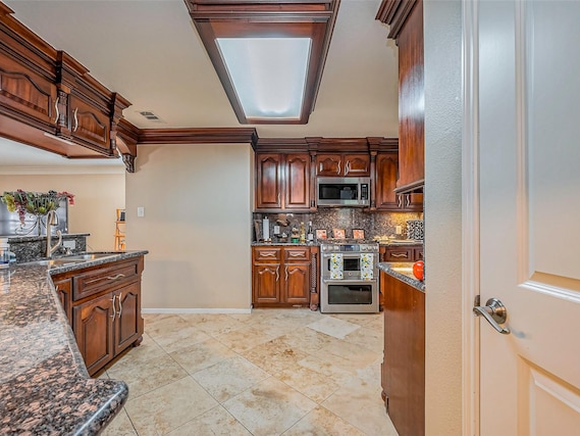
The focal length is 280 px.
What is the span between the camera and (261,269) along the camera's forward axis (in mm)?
3708

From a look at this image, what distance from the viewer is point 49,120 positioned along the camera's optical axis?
6.06 ft

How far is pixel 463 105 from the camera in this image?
3.07 ft

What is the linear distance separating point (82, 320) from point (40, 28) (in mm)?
1826

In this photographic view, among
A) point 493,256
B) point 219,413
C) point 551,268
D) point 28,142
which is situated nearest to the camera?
point 551,268

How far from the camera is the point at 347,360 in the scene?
2.38m

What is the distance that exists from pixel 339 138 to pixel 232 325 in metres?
2.79

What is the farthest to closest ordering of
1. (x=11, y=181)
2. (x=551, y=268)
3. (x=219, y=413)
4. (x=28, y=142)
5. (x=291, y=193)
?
(x=11, y=181), (x=291, y=193), (x=28, y=142), (x=219, y=413), (x=551, y=268)

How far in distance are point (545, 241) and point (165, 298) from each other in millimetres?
3743

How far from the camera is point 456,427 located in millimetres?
1005

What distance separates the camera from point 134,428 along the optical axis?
160 cm

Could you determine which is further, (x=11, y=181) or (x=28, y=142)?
(x=11, y=181)

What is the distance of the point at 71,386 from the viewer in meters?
0.48

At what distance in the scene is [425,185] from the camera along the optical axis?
120 centimetres

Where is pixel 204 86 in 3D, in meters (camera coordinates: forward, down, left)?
(2.29, -1.08, 0.71)

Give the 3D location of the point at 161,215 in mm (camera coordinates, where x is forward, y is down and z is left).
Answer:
(3550, -26, 1646)

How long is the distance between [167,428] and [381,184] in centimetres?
359

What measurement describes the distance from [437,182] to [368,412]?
4.90 feet

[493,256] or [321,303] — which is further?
[321,303]

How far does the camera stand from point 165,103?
8.67 feet

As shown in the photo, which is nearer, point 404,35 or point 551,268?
point 551,268

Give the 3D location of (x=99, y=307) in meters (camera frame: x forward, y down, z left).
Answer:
(2.08, 0.67, 1.44)

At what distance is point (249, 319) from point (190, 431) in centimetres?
179
